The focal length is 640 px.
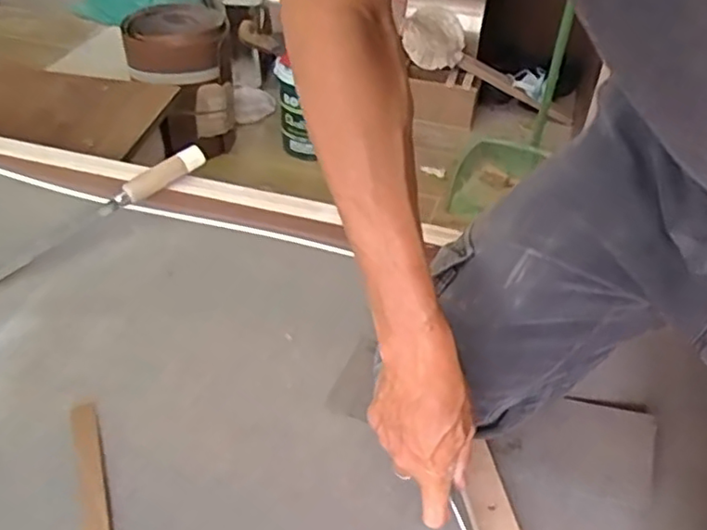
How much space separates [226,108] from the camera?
158.2 cm

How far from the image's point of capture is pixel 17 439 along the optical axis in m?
0.582

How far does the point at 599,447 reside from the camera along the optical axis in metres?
0.587

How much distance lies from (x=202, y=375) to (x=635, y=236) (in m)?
0.423

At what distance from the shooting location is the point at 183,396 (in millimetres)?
624

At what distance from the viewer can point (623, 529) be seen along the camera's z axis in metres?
0.532

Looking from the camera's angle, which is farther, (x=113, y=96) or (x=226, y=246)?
(x=113, y=96)

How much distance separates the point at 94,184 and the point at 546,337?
64.9cm

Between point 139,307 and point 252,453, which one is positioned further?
point 139,307

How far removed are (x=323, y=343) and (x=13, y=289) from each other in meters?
0.350

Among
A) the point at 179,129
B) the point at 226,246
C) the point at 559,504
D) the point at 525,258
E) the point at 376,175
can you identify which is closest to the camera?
the point at 376,175

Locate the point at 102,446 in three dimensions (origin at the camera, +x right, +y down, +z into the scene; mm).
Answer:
(-229, 166, 578)

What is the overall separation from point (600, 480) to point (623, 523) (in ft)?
0.135

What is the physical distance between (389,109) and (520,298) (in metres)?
0.184

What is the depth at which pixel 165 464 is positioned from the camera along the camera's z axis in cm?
56.9

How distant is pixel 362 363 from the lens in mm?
667

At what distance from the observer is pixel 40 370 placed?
646 mm

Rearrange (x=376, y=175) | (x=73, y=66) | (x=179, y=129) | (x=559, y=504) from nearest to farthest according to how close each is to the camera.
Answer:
(x=376, y=175), (x=559, y=504), (x=179, y=129), (x=73, y=66)

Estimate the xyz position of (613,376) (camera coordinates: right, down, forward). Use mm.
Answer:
(270, 116, 649)

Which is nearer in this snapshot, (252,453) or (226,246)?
(252,453)

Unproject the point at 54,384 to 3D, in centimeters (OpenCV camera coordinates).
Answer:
(-29.5, 11.9, 62.9)

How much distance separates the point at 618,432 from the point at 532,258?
0.750 feet

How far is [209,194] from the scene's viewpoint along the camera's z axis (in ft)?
2.680
